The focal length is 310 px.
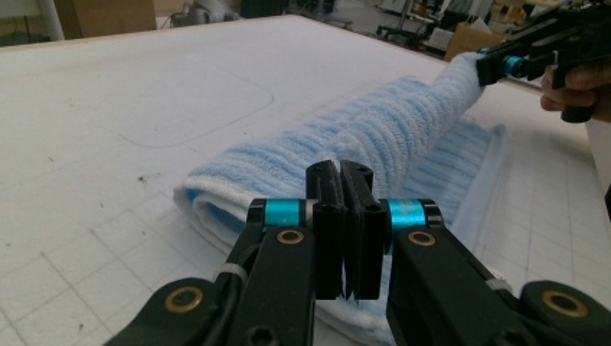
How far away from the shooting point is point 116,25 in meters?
2.052

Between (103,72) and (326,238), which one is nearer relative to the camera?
(326,238)

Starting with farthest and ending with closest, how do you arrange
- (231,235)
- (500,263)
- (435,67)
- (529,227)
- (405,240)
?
(435,67) > (529,227) > (500,263) > (231,235) > (405,240)

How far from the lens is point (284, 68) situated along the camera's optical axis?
0.378 meters

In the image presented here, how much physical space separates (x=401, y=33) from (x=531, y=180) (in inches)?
130.66

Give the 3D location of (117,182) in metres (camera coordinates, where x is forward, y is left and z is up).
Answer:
(0.182, 0.110, -0.005)

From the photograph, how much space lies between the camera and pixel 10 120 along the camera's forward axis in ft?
0.699

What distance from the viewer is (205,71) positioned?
0.334 m

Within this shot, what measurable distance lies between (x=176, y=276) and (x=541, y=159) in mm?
325

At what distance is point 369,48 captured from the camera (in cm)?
52.1

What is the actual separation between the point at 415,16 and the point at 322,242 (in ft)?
12.810

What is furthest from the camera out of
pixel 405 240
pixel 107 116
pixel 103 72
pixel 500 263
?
pixel 103 72

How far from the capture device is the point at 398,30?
3168mm

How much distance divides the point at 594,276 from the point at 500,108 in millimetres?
259

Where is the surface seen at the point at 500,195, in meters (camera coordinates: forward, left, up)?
(0.235, -0.147, -0.017)

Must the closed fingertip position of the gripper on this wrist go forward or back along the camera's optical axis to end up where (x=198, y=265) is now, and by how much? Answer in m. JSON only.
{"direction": "forward", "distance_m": 0.033}

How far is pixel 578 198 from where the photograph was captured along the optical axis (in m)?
0.249

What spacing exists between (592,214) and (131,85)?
393 mm

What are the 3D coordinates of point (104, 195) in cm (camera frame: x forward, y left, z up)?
(17.2, 11.2, -1.2)

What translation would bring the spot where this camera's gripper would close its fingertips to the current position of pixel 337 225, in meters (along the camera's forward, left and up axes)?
(-0.035, 0.002, -0.006)

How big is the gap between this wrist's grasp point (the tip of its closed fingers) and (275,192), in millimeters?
45

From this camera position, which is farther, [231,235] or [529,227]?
[529,227]

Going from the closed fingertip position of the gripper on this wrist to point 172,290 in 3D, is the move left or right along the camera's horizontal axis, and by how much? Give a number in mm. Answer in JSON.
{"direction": "left", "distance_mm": 34}

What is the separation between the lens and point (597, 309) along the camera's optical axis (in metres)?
0.052

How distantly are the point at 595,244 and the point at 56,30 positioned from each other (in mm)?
2121

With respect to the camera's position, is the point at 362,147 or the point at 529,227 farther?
the point at 529,227

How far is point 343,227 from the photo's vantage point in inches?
3.18
